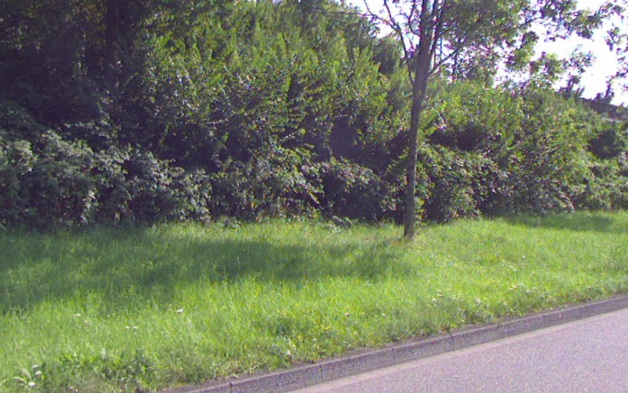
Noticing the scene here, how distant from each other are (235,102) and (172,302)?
9.19 meters

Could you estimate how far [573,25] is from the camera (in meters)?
14.1

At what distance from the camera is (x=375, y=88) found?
801 inches

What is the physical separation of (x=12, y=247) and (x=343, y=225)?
823 centimetres

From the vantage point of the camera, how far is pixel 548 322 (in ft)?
29.7

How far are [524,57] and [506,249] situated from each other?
140 inches

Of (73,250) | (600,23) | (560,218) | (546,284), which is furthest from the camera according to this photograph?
(560,218)

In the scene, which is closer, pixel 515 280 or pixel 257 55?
pixel 515 280

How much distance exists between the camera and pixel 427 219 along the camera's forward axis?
730 inches

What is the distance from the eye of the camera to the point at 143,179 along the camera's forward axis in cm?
1279

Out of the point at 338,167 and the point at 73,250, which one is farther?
the point at 338,167

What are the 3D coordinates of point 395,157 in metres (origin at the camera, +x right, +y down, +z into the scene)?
(1.91, -0.91, 18.31)

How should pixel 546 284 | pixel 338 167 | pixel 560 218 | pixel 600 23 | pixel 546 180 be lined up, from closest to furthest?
1. pixel 546 284
2. pixel 600 23
3. pixel 338 167
4. pixel 560 218
5. pixel 546 180

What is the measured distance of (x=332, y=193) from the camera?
1757 cm

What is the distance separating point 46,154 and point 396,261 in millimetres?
6112

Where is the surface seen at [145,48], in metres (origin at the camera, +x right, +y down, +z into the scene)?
(-3.55, -3.01, 15.17)

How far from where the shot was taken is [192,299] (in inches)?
309

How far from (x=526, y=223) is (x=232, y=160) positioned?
8006 mm

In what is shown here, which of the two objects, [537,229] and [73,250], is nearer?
[73,250]

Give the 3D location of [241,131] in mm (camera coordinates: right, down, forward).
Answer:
(-1565, -1315, 15508)

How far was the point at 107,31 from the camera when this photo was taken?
52.9ft

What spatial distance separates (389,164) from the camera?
19.4 meters

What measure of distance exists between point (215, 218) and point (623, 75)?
61.0ft
